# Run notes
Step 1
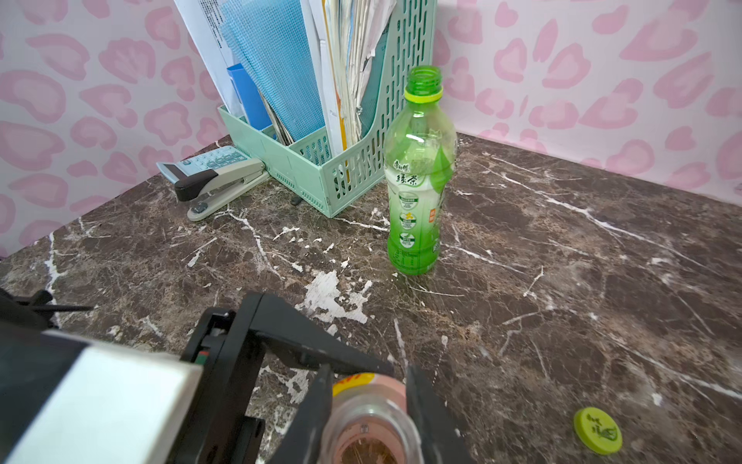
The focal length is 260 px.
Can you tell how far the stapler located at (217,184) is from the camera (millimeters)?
442 millimetres

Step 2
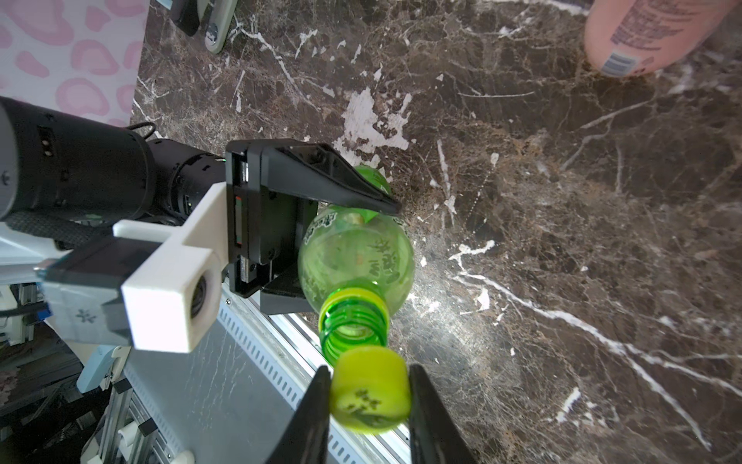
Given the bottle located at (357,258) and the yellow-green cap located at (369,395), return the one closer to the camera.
the yellow-green cap

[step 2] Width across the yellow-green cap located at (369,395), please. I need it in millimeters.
25 millimetres

